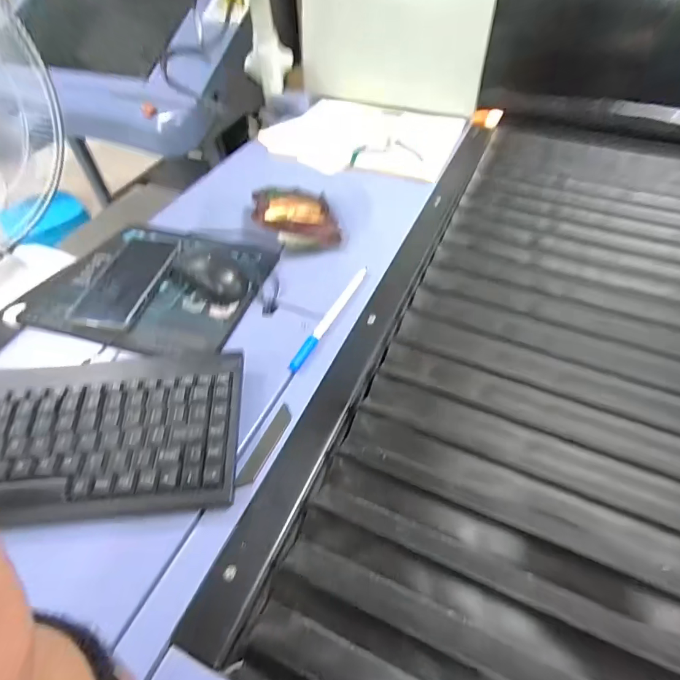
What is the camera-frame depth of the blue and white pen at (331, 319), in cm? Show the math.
Opposite edges: (366, 267), (290, 372)
Real size across the view ≈ 14.7 cm
Apparent size = √((366 - 290)² + (372 - 267)²) = 130 px
Focal length ≈ 400 px
Distance from the camera = focal length × real size / apparent size = 400 × 14.7 / 130 = 45.2 cm
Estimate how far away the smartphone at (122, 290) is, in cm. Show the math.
Opposite edges: (152, 240), (93, 328)
Real size across the view ≈ 12.9 cm
Apparent size = √((152 - 93)² + (328 - 240)²) = 106 px
Distance from the camera = focal length × real size / apparent size = 400 × 12.9 / 106 = 48.7 cm
